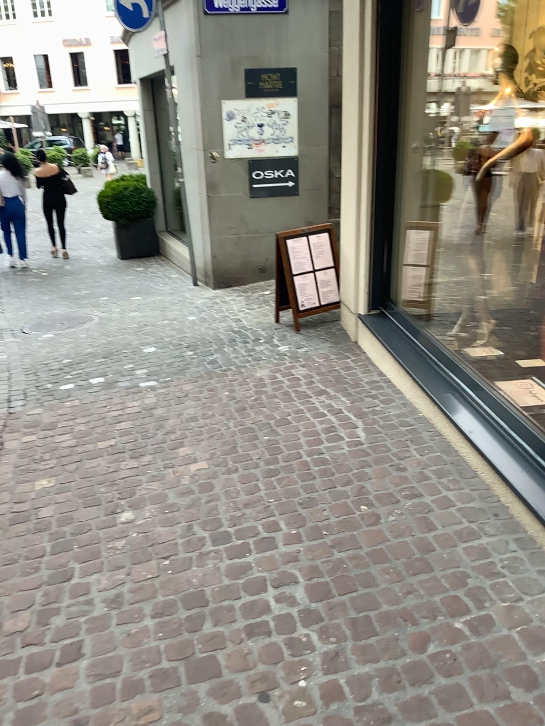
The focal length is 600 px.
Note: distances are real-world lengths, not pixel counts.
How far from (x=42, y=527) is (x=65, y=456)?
0.70 metres

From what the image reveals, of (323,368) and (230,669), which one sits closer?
(230,669)

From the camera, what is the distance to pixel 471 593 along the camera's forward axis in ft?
6.88

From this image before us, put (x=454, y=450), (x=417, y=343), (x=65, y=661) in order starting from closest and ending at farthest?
1. (x=65, y=661)
2. (x=454, y=450)
3. (x=417, y=343)

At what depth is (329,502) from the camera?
107 inches

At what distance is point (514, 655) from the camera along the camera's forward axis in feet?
6.02

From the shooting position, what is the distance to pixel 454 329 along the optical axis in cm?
390

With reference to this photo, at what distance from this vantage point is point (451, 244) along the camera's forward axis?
439 centimetres

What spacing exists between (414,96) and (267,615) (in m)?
3.47

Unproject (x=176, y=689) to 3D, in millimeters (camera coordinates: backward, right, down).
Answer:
(-1827, -288, 1012)

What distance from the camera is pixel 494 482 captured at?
268cm

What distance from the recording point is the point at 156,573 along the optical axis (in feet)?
7.68

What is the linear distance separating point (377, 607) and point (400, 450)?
114cm

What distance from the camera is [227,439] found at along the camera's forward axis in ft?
11.2

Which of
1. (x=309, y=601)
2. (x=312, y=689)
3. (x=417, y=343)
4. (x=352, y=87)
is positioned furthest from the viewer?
(x=352, y=87)

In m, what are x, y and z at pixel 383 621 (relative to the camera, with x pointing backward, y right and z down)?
(-2.01, 0.37, 0.89)

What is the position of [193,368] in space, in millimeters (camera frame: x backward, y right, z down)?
(-4617, -599, 104)

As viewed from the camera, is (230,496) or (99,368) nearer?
(230,496)

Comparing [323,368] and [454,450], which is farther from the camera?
[323,368]

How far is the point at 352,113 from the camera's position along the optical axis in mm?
4234

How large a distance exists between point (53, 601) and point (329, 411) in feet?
6.28

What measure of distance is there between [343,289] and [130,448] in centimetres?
224

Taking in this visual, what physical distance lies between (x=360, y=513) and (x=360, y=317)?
7.60 feet
